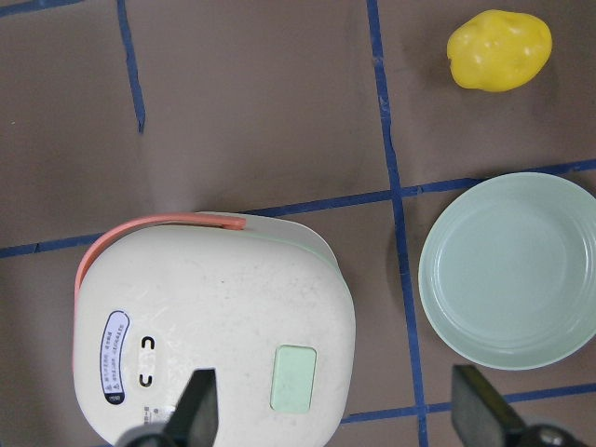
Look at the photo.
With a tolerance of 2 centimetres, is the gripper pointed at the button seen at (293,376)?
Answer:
No.
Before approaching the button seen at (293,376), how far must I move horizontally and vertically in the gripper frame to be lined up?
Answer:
1.7 centimetres left and 5.0 centimetres down.
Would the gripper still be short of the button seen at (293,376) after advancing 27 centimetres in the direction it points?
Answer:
No.
